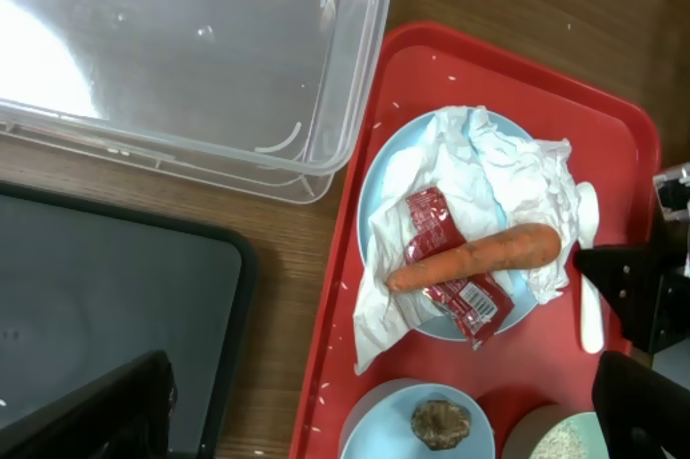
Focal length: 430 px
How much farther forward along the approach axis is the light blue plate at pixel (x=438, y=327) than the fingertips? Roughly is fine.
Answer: Estimated 8in.
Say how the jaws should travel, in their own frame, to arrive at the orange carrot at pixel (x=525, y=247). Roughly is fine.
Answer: The hand-frame displacement from the fingertips to the orange carrot at pixel (x=525, y=247) is 4in right, 4in down and 9in forward.
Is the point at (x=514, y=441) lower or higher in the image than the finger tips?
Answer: In the image, the point at (x=514, y=441) appears lower than the finger tips.
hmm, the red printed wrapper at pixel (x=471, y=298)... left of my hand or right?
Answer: Hmm, right.
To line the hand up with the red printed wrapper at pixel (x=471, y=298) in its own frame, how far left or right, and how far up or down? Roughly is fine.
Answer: It's 3in right and 5in down in the gripper's frame.
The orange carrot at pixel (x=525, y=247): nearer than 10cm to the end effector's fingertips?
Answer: No
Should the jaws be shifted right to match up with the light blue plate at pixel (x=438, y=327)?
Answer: Yes
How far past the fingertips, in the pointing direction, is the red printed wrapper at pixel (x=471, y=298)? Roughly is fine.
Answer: Still 8in.
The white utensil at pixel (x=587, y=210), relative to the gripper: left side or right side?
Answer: I'd say right.
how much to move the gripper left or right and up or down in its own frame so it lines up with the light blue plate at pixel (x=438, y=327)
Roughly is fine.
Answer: The in-plane displacement from the gripper axis to the light blue plate at pixel (x=438, y=327) amounts to 2in right and 6in down.
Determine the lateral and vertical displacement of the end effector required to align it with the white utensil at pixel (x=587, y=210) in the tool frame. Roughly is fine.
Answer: The in-plane displacement from the gripper axis to the white utensil at pixel (x=587, y=210) amounts to 7in right and 4in down.
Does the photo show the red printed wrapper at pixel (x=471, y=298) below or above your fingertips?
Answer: The red printed wrapper at pixel (x=471, y=298) appears above the fingertips in the photo.
